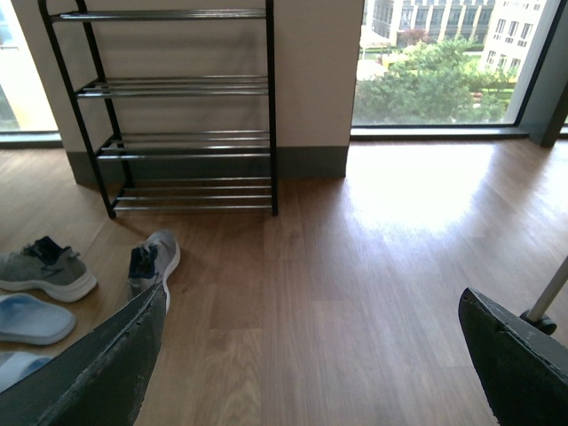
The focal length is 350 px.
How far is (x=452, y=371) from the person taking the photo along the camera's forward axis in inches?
25.29

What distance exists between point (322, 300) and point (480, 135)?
4.146 feet

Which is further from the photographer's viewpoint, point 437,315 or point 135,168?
point 135,168

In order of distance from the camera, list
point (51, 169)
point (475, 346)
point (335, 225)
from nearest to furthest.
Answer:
1. point (475, 346)
2. point (335, 225)
3. point (51, 169)

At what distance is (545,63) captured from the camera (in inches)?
58.11

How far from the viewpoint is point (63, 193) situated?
115.6 centimetres

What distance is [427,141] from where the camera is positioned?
62.99 inches

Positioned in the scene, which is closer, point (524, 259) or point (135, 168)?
point (524, 259)

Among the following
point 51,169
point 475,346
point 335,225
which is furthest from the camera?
point 51,169

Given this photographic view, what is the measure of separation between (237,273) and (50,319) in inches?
15.59

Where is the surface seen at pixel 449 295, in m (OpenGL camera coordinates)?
(0.375, -0.177, -0.797)

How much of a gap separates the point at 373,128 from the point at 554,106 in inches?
28.92

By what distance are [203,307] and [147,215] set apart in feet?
1.402

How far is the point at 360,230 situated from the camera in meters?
1.010

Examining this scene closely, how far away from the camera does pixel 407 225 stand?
1.031 m

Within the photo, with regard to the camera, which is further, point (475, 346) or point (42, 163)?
point (42, 163)

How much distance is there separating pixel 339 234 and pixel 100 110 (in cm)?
83.7

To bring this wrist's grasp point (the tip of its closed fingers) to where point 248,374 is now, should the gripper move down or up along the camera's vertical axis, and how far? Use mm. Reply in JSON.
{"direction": "down", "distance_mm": 263}

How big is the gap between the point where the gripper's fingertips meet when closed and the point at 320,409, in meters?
0.574

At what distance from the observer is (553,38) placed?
4.697 ft

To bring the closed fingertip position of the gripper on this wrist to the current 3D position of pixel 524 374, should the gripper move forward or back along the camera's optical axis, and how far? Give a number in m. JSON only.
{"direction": "back", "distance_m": 0.025}

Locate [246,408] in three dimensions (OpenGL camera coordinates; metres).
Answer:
(-0.063, -0.321, -0.589)

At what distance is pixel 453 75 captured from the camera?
153.5 cm

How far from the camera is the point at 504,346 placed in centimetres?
8.0

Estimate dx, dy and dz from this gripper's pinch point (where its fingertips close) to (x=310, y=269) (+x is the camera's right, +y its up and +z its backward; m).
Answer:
(0.056, -0.105, -0.767)

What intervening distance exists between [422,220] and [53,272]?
3.200 feet

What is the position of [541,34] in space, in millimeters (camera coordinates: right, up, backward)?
(1063, 756, -1446)
